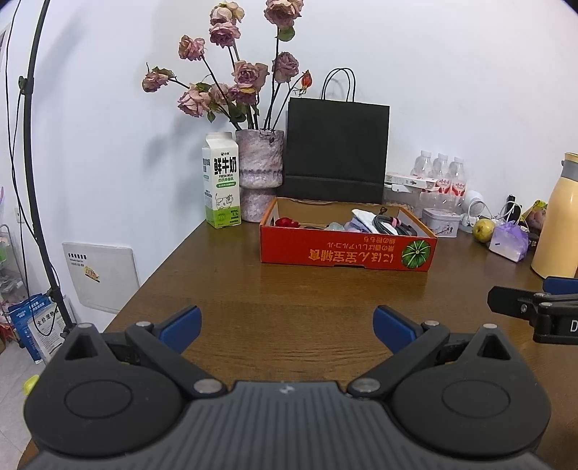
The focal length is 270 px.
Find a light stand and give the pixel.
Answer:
[27,144]

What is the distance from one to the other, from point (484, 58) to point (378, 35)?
1.310ft

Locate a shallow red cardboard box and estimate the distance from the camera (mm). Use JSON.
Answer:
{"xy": [347, 251], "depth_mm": 468}

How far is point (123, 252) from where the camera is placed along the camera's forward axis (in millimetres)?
882

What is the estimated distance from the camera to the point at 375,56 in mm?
620

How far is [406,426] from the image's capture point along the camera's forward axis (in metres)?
0.043

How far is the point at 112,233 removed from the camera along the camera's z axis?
86.5 centimetres

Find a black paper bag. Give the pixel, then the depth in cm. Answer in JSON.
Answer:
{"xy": [336, 152], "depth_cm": 63.5}

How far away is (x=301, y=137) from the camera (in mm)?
630

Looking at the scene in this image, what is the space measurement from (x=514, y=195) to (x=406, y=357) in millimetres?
1066

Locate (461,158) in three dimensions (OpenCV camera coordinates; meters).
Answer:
(0.561, -0.267, 0.709)

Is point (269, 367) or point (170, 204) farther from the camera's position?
point (170, 204)

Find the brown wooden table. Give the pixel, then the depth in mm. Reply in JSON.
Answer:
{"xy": [296, 297], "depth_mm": 393}

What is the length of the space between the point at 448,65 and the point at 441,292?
70.9 cm

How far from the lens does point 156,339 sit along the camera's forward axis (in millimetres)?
81

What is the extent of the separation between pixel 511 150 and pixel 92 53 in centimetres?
156.6

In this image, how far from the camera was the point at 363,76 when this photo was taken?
648 mm

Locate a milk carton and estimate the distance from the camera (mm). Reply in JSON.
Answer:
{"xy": [220, 181], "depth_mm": 621}

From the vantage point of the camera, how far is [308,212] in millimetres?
679

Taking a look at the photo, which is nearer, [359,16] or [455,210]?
[359,16]

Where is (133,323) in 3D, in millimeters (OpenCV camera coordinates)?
(-208, 110, 309)

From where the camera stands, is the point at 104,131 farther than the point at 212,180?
Yes
